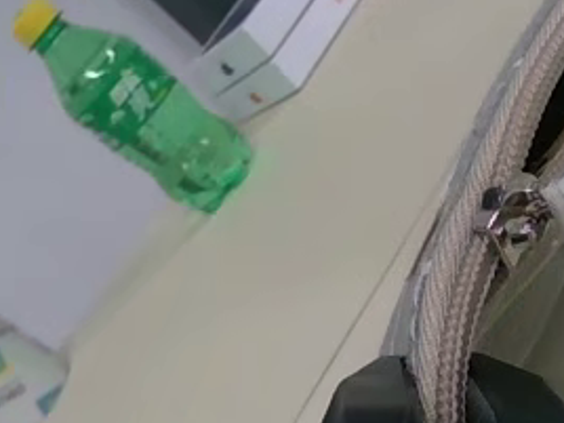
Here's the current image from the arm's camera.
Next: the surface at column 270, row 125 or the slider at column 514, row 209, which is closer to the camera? slider at column 514, row 209
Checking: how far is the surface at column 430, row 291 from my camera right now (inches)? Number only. 3
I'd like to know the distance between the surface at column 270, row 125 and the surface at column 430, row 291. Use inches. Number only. 18
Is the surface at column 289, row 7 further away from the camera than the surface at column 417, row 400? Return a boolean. true
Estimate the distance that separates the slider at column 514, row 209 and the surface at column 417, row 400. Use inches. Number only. 1
